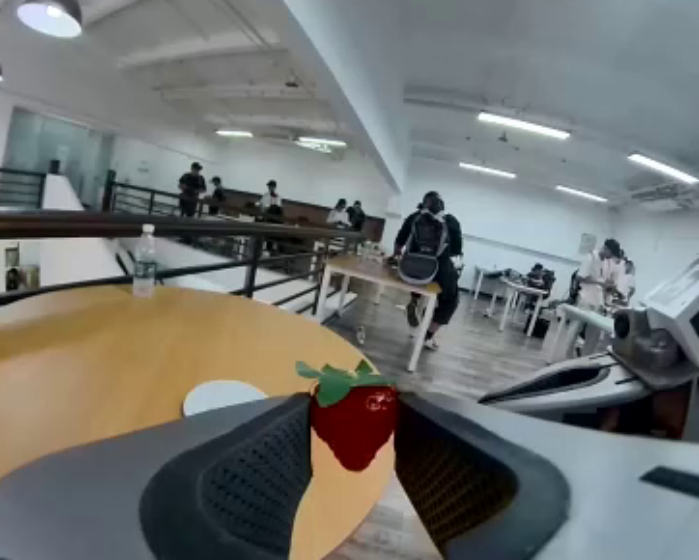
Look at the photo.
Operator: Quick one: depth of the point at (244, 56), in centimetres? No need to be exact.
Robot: 380 centimetres
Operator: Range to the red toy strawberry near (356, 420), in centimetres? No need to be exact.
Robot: 10 centimetres
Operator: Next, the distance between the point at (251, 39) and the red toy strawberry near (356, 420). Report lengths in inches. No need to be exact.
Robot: 191 inches
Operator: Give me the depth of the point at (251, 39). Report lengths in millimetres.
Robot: 3217 millimetres
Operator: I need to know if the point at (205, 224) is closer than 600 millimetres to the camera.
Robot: no
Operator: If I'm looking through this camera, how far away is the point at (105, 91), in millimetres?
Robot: 3776 millimetres
